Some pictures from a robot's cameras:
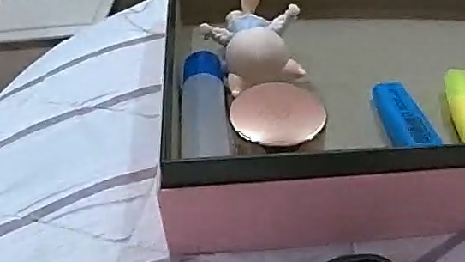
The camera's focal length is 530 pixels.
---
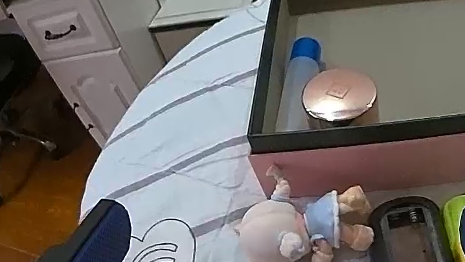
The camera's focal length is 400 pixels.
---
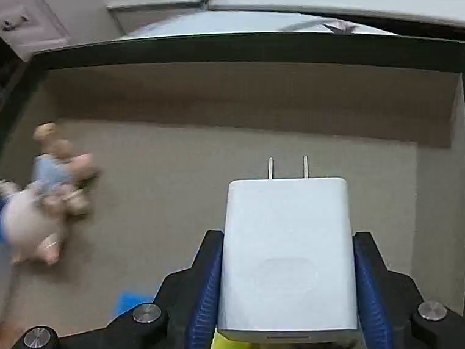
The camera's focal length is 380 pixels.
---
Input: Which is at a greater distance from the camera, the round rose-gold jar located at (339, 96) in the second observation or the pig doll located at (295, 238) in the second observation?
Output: Comparing how far the round rose-gold jar located at (339, 96) in the second observation and the pig doll located at (295, 238) in the second observation are from the camera, the farther is the round rose-gold jar.
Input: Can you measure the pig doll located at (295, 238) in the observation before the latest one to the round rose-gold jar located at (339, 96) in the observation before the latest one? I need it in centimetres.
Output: The pig doll located at (295, 238) in the observation before the latest one and the round rose-gold jar located at (339, 96) in the observation before the latest one are 9 cm apart.
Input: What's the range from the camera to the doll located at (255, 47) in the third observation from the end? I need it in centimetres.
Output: The camera is separated from the doll located at (255, 47) in the third observation from the end by 31 cm.
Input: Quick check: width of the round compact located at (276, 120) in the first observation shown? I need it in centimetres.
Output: The real-world width of the round compact located at (276, 120) in the first observation shown is close to 5 cm.
